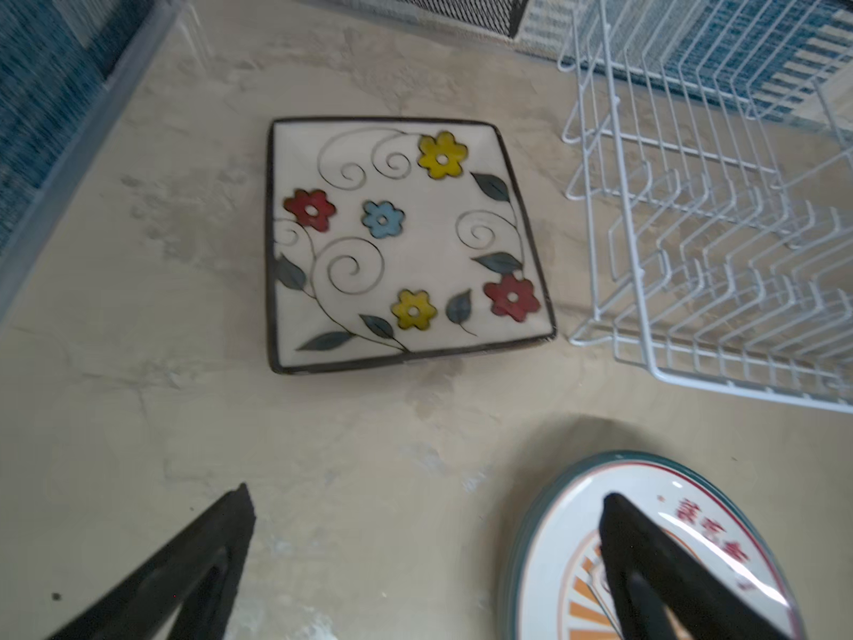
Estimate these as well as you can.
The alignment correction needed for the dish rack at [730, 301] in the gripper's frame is 31.5 cm to the right and 7.1 cm down.
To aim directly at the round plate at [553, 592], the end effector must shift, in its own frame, down.
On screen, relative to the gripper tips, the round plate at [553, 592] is lower.
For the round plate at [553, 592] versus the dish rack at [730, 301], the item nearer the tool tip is the round plate.
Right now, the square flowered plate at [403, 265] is 20.8 cm from the gripper tips.
